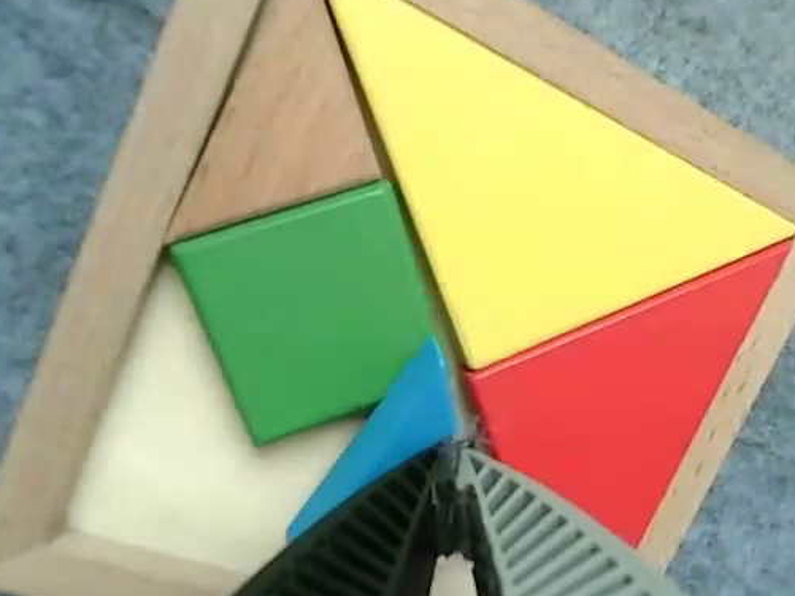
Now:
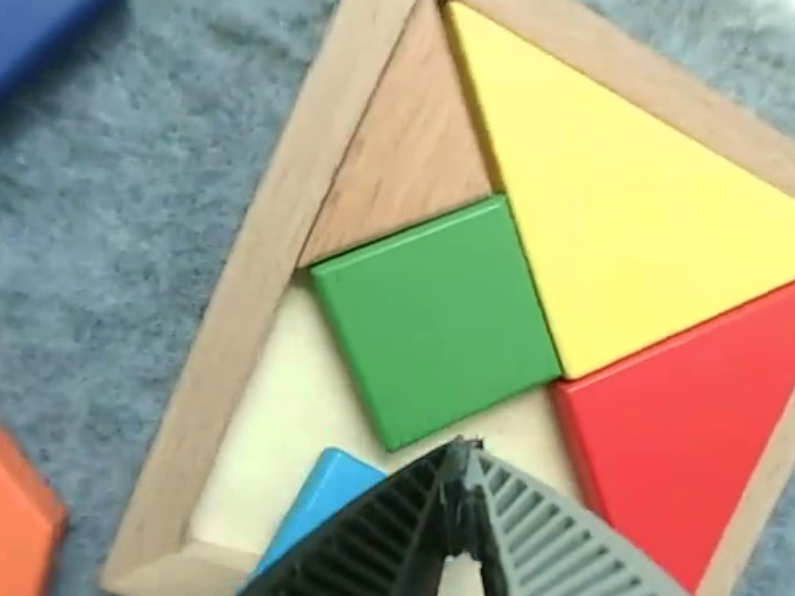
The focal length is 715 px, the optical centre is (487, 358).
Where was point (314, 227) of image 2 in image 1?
[182, 200]
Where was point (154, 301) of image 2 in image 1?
[17, 277]
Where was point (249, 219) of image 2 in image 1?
[108, 192]
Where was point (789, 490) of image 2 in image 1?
[722, 486]
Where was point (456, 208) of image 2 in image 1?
[339, 183]
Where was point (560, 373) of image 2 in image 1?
[462, 361]
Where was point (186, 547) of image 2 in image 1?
[63, 538]
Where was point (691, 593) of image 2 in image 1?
hidden
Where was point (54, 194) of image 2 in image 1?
out of view
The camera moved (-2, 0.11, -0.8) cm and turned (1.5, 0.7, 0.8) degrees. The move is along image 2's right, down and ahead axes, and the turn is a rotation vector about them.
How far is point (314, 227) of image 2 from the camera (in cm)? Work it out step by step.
Match in image 1: (182, 200)
Lens distortion: small
Without the rotation = (182, 200) rotated by (-1.5, -0.7, -0.8) degrees = (171, 223)
Parallax in x = 171 - 314 = -143 px
Pixels from centre = 171 - 487 = -316 px
Depth = (focal length · move right - pixels from centre · move ahead) / parallax = (715 · (-2) - (-316) · (-0.8)) / (-143) = (-1430 - 252.8) / (-143) = -1682.8 / (-143) = 11.8 cm
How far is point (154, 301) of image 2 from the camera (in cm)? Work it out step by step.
Match in image 1: (17, 277)
Lens distortion: small
Without the rotation = (17, 277) rotated by (-1.5, -0.7, -0.8) degrees = (5, 302)
Parallax in x = 5 - 154 = -149 px
Pixels from centre = 5 - 487 = -482 px
Depth = (focal length · move right - pixels from centre · move ahead) / parallax = (715 · (-2) - (-482) · (-0.8)) / (-149) = (-1430 - 385.6) / (-149) = -1815.6 / (-149) = 12.2 cm
